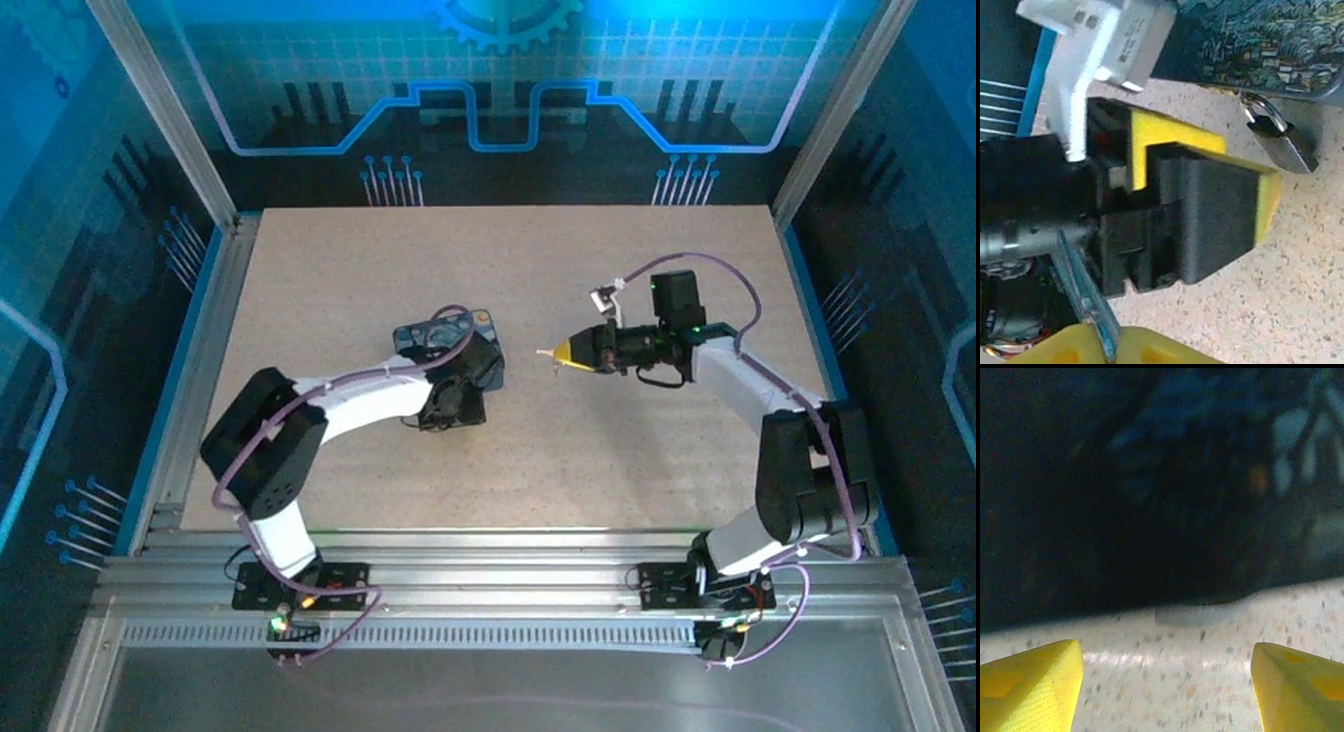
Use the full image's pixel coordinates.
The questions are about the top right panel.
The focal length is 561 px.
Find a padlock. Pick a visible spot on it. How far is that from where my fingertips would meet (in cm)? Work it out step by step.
Where the fingertips would meet: at (1113, 357), depth ≈ 9.3 cm
Padlock: at (1279, 133), depth ≈ 28.1 cm
Forward = object depth − fingertip depth = 28.1 − 9.3 = 18.8 cm
Right of the fingertips ≈ 8.6 cm
Down from the fingertips ≈ -4.3 cm
Total distance = √(forward² + right² + down²) = √(18.8² + 8.6² + (-4.3)²) = 21.1 cm
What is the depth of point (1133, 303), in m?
0.438
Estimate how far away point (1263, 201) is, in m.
0.245
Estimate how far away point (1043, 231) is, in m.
0.240
